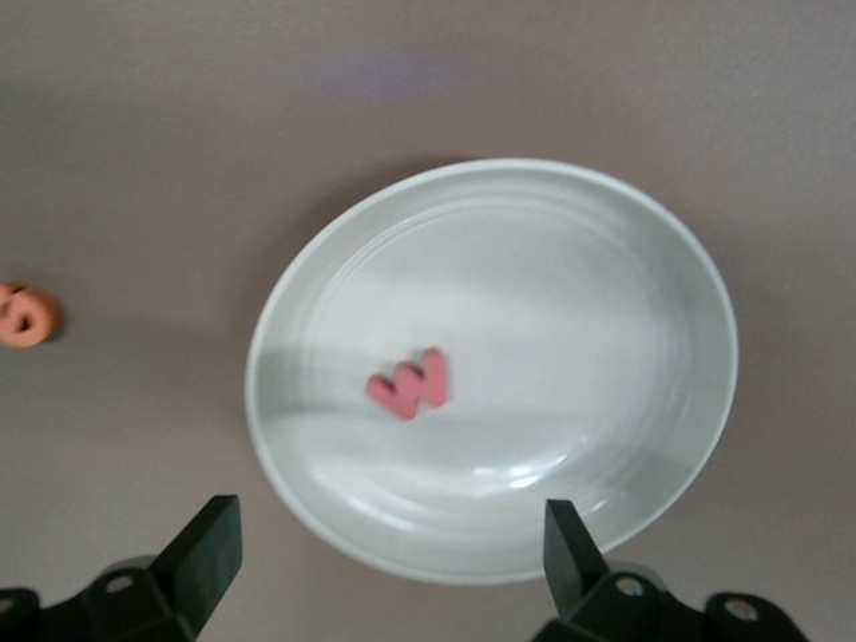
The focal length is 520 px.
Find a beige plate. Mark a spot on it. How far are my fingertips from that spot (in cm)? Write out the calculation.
Where the fingertips would meet: pixel (397, 511), depth ≈ 16.4 cm
Beige plate: pixel (562, 308), depth ≈ 21.8 cm
Forward = object depth − fingertip depth = 21.8 − 16.4 = 5.4 cm
Right of the fingertips ≈ 6.6 cm
Down from the fingertips ≈ -6.6 cm
Total distance = √(forward² + right² + down²) = √(5.4² + 6.6² + (-6.6)²) = 10.8 cm
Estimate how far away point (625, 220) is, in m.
0.192
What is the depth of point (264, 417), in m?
0.211
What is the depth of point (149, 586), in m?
0.106
